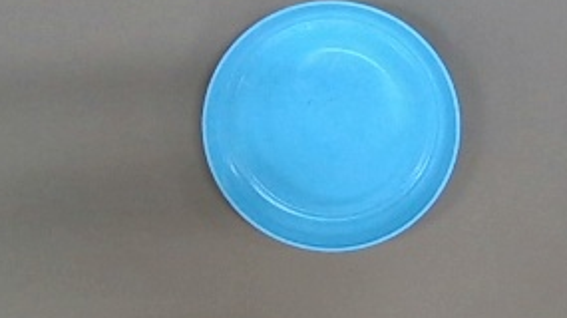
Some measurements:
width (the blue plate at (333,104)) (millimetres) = 197
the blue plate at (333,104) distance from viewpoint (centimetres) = 61
